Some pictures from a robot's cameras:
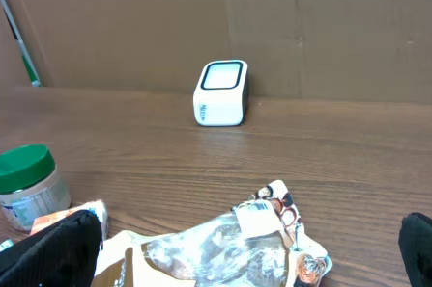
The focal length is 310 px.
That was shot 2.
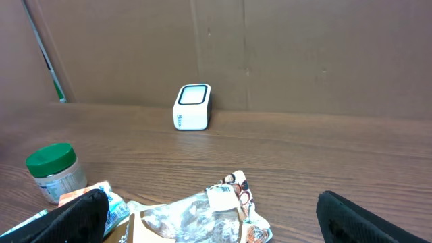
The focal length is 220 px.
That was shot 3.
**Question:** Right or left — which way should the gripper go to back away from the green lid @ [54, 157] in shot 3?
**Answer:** right

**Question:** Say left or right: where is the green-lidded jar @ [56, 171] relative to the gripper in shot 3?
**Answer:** left

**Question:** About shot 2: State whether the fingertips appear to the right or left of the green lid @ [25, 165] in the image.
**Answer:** right

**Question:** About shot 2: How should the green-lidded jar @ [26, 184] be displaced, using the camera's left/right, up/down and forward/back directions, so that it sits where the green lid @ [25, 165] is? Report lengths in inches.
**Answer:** 0.2 inches left / 0.8 inches up / 0.2 inches forward

